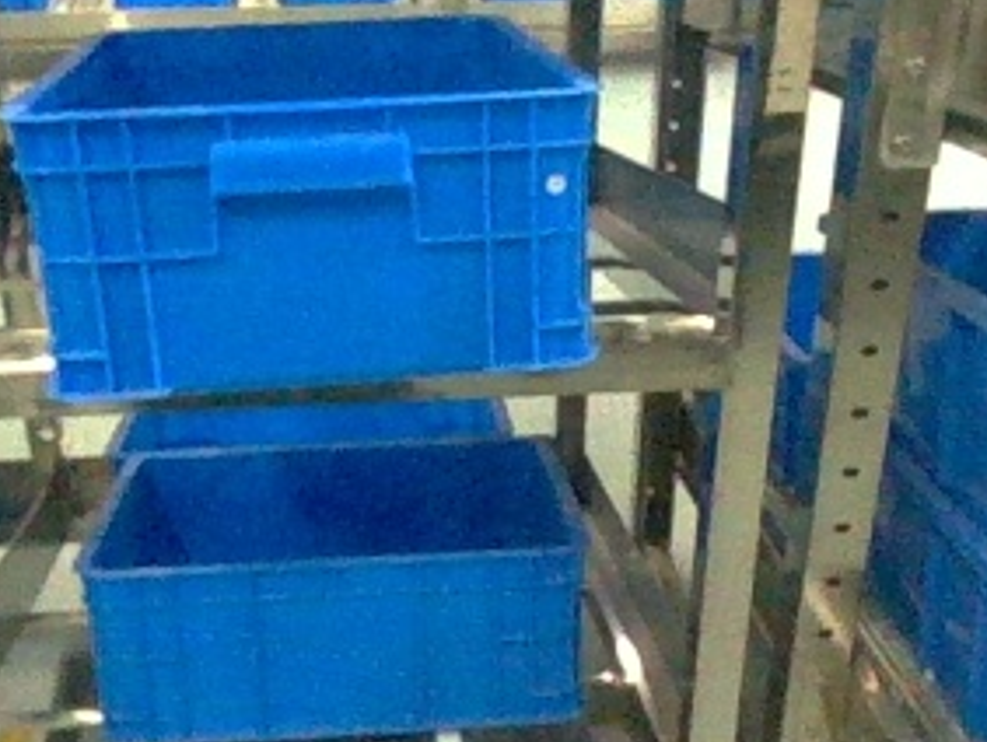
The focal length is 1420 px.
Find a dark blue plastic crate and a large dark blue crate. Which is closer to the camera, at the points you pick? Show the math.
Dark blue plastic crate: pixel (348, 586), depth ≈ 115.9 cm
Large dark blue crate: pixel (267, 201), depth ≈ 75.8 cm
Compare the depths: 75.8 < 115.9
Closer to the camera: large dark blue crate
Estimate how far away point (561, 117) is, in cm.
76.3
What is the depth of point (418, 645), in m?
1.186
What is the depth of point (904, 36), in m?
0.879
